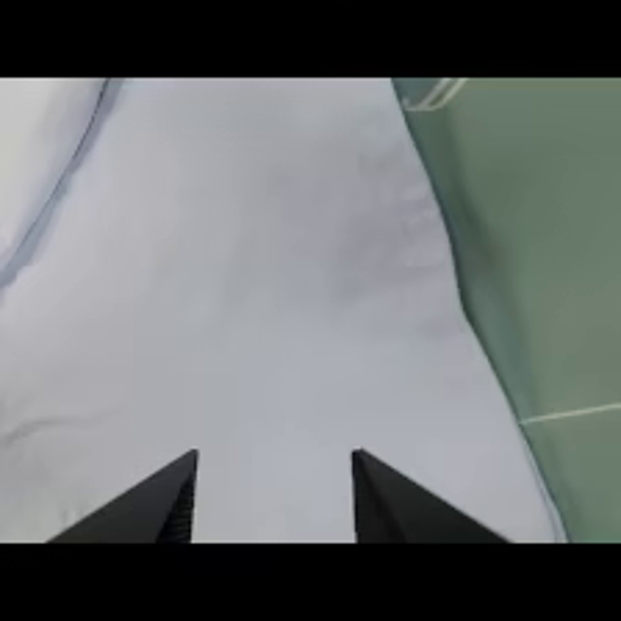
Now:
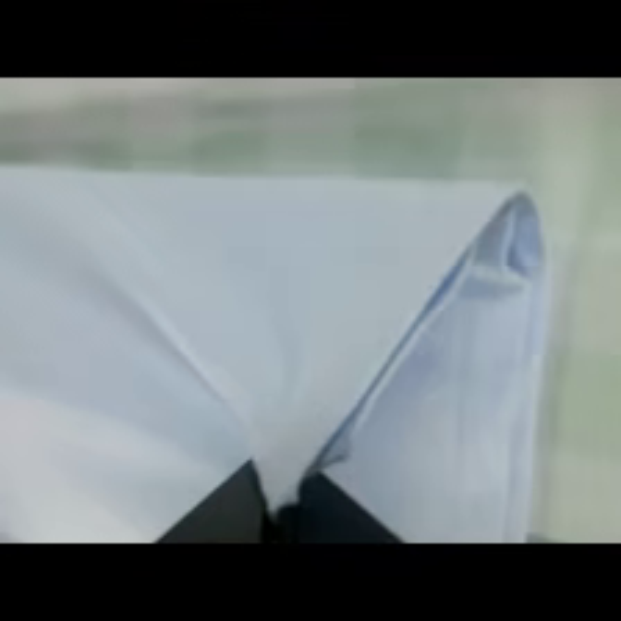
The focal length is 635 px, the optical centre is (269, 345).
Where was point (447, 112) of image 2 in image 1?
out of view
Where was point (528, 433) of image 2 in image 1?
out of view
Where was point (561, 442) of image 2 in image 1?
out of view
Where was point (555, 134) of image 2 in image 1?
out of view
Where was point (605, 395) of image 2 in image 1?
out of view
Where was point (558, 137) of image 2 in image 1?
out of view
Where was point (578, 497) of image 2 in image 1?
out of view
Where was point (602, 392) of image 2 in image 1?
out of view
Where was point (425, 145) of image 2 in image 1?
out of view
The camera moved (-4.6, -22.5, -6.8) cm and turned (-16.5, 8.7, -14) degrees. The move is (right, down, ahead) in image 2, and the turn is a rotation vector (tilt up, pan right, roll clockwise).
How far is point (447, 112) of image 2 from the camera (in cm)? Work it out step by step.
Match in image 1: out of view, so can't triangulate
Estimated depth ≈ 22.2 cm
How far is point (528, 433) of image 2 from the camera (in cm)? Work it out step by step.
Match in image 1: out of view, so can't triangulate
Estimated depth ≈ 24.4 cm
